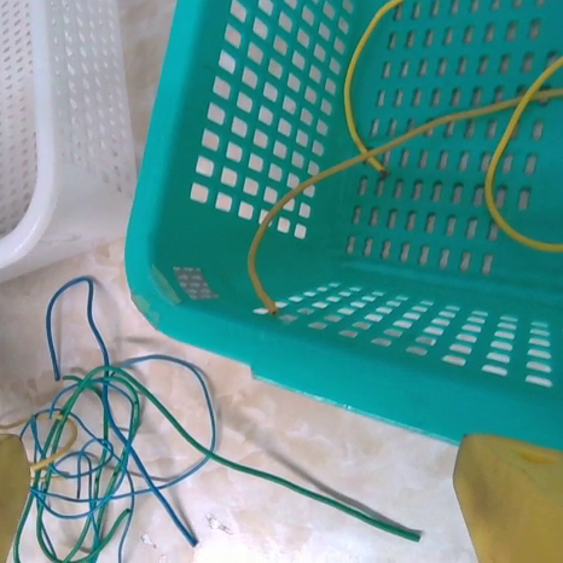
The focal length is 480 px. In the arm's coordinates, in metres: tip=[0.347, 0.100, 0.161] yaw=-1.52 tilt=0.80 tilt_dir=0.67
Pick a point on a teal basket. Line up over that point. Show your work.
Teal basket: pixel (150, 261)
Going straight down, the gripper lands at: (406, 401)
Error right in the image ≈ -0.062 m
Error up in the image ≈ 0.054 m
Image right, in the arm's axes = (cos(yaw), sin(yaw)) = (cos(-1.52), sin(-1.52)) = (0.051, -0.999)
Image up, in the arm's axes = (-sin(yaw), cos(yaw)) = (0.999, 0.051)
Move = error right × image right + error up × image up = -0.062 × (0.051, -0.999) + 0.054 × (0.999, 0.051) = (0.051, 0.065) m
Goal = tip + move = (0.347, 0.100) + (0.051, 0.065) = (0.398, 0.165) m
Distance to move = √(0.051² + 0.065²) = 0.083 m
Lined up already (within 0.02 m)? 0.083 ≥ 0.02, so no
